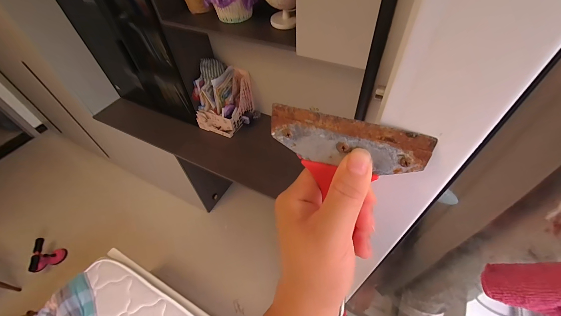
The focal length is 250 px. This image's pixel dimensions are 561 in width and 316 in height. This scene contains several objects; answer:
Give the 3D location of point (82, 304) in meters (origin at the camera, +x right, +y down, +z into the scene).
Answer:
(-0.931, 0.689, 1.158)

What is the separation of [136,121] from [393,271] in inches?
70.35

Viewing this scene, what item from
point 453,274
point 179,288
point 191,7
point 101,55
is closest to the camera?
point 453,274

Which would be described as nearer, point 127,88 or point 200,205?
point 127,88

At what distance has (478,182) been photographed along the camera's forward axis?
908mm

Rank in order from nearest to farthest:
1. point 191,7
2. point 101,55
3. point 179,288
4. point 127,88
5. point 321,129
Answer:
1. point 321,129
2. point 191,7
3. point 101,55
4. point 127,88
5. point 179,288

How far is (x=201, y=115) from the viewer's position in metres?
1.519

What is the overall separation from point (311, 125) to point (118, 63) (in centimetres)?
192.4

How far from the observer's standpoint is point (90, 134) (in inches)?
79.31

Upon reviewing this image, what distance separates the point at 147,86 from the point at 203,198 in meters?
0.867

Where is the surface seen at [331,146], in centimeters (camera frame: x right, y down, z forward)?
(3.3, -0.8, 15.9)

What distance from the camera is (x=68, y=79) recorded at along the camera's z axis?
5.167 ft

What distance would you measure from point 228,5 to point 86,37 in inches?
43.84

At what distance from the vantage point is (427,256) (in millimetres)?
1077

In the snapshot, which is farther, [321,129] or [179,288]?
[179,288]

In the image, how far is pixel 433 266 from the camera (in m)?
1.066

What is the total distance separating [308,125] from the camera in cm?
15.7

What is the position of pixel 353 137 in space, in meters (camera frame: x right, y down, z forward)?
(0.045, -0.013, 0.150)

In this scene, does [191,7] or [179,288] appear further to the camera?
[179,288]

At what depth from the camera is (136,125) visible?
1.694 m

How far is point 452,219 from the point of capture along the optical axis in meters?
1.007

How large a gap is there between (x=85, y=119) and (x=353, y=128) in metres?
2.440

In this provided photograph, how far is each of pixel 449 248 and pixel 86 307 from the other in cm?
165.3
